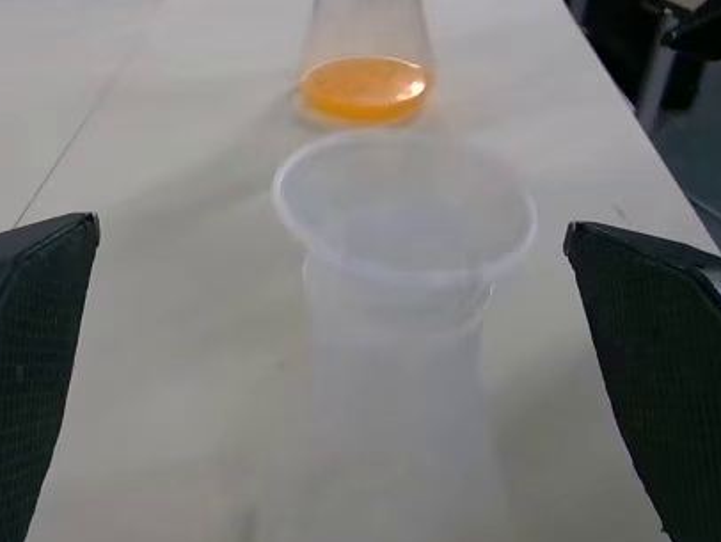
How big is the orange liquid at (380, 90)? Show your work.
True span ~ 9.1 cm
Endpoints: (301, 90), (427, 90)
Apparent span = 427 - 301 = 126 px
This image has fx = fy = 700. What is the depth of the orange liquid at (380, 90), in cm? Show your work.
Distance from the camera = focal length * true span / apparent span = 700 * 9.1 / 126 = 50.6 cm
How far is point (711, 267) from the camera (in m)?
0.074
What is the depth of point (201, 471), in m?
0.269
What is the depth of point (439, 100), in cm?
50.7
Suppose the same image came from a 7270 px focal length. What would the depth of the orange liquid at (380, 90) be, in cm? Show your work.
Distance from the camera = focal length * true span / apparent span = 7270 * 9.1 / 126 = 525.1 cm
